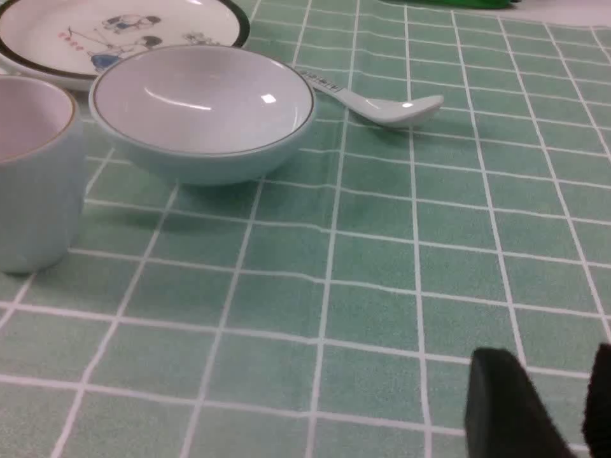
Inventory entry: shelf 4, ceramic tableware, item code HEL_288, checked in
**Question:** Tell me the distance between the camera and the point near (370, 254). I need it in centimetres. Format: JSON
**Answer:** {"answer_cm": 32.3}

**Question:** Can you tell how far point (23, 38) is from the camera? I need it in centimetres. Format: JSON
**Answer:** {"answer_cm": 45.8}

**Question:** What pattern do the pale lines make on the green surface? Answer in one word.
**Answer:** Grid

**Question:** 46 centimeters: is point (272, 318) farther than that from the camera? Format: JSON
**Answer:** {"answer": false}

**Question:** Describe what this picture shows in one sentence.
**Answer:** A white bowl, a cup, a dark-rimmed plate with a drawing on it and a spoon sit on a green surface with pale lines, with dark gripper fingers at the lower right.

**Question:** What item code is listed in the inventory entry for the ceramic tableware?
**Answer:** The item code listed is HEL_288.

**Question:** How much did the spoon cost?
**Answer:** I can't tell the spoon's price from the photo.

